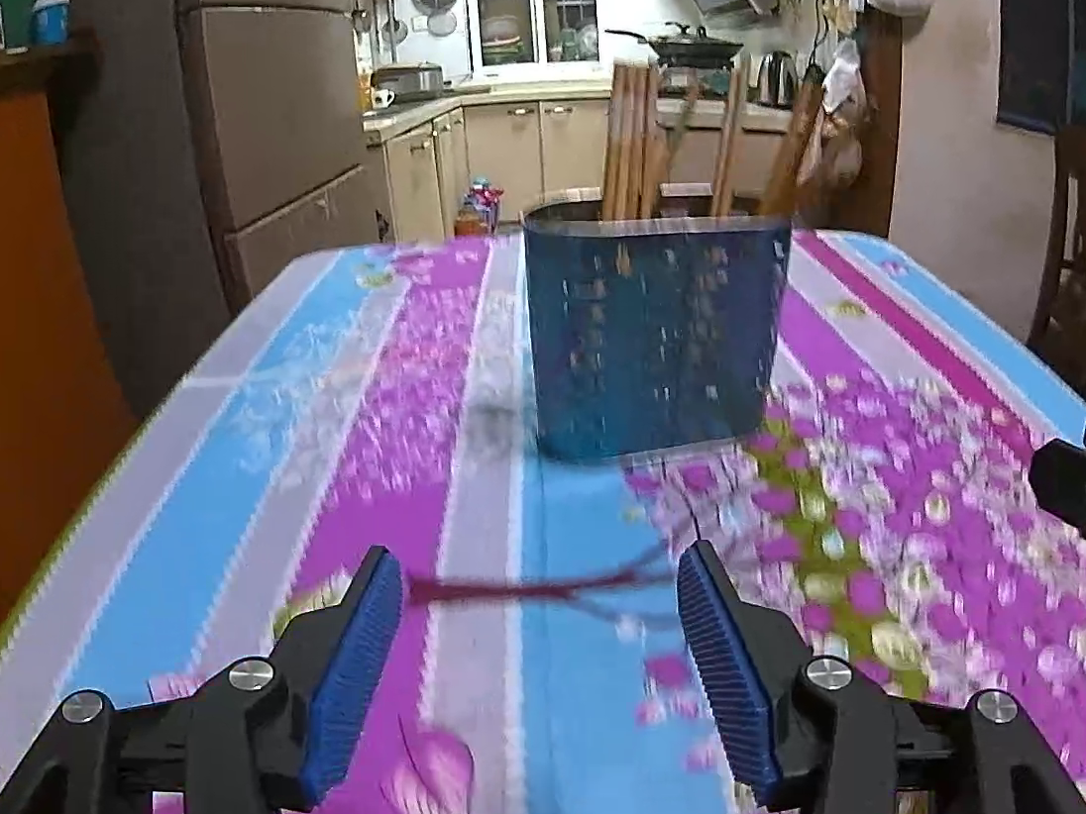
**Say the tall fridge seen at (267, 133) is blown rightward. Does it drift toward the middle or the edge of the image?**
the middle

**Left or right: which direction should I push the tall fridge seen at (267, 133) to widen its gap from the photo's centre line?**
left

